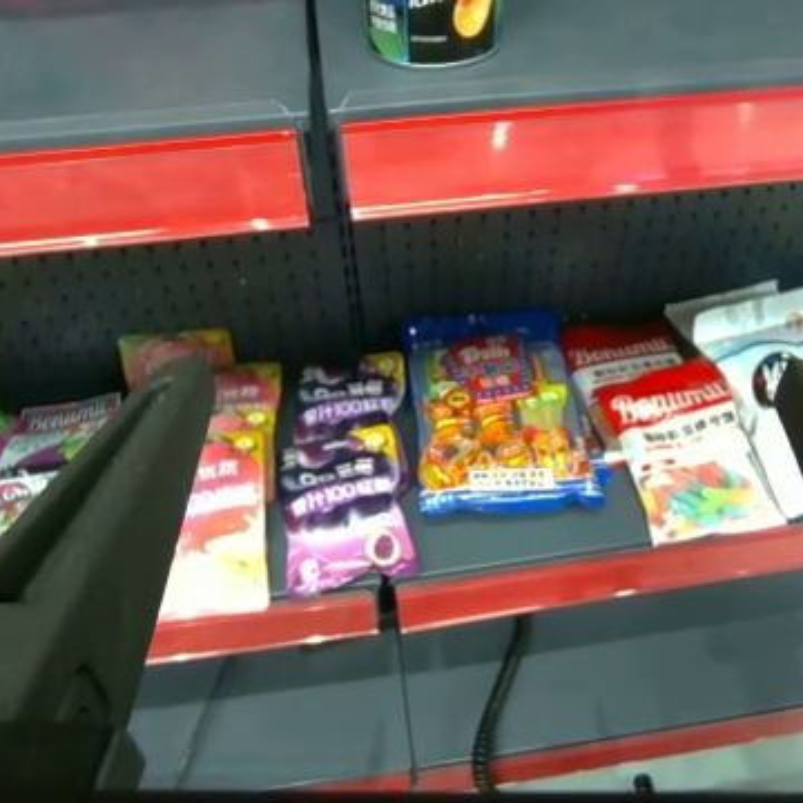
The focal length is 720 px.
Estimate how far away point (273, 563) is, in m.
0.623
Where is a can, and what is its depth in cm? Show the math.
Position in the image: (418, 45)
Opposite edges: (369, 33), (496, 33)
Size in the image = 496 - 369 = 127 px
Physical size ≈ 6.0 cm
Distance from the camera = focal length * physical size / size in the image = 720 * 6.0 / 127 = 34.0 cm
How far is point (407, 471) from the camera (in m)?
0.679
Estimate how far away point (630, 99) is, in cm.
30.6
